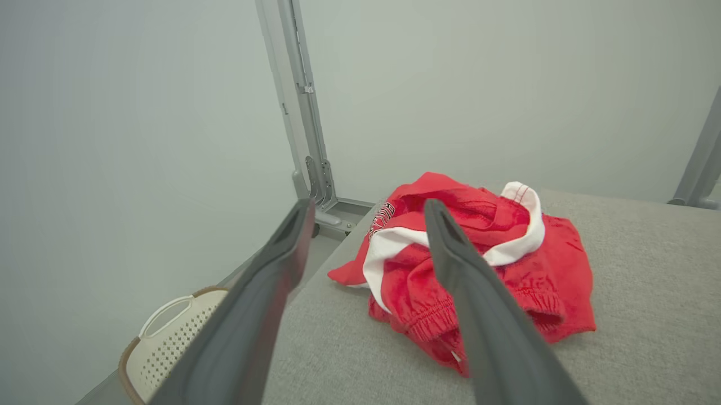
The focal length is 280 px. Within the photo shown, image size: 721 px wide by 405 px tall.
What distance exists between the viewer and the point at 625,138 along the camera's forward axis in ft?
1.884

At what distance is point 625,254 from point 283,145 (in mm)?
796

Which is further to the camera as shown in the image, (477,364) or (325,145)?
(325,145)

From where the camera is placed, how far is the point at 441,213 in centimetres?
9.6

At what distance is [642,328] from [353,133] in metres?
0.804

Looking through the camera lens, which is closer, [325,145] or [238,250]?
[238,250]

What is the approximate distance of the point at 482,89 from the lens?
66.5 centimetres

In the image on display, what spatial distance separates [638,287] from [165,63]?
2.625 feet

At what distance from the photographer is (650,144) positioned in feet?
1.834

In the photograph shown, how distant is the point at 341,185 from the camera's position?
1.054 m

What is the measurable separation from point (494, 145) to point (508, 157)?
48mm

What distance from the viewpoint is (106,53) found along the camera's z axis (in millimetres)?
460

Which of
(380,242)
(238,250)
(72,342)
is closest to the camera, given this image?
(380,242)

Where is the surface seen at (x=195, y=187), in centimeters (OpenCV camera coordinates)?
(-38.6, -1.5, 63.7)

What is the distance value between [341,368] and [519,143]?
67.1 centimetres

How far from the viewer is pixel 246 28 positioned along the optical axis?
68.1 centimetres

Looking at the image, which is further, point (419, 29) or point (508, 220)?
point (419, 29)

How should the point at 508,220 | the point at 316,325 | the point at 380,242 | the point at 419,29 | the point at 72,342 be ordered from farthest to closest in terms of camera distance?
the point at 419,29
the point at 72,342
the point at 316,325
the point at 380,242
the point at 508,220

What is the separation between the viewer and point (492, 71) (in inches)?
25.12

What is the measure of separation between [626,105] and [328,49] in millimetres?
737

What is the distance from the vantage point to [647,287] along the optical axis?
0.244 m

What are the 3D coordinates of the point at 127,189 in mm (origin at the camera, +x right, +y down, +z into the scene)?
(-456, -9, 522)

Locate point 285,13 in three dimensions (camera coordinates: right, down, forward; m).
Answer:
(-0.212, -0.512, 0.766)
